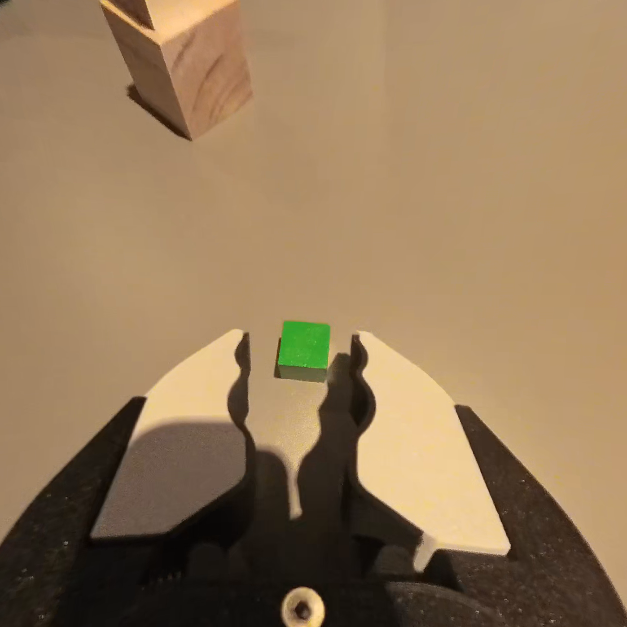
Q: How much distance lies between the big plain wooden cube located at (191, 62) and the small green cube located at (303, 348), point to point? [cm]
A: 16.2 centimetres
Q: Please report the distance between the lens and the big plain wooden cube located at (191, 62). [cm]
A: 20.1 centimetres
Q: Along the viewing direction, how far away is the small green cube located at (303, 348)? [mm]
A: 146 millimetres
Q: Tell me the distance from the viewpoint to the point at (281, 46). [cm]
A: 26.9 centimetres
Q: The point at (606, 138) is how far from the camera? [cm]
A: 23.0 centimetres
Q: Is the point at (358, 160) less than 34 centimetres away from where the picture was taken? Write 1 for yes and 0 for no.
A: 1
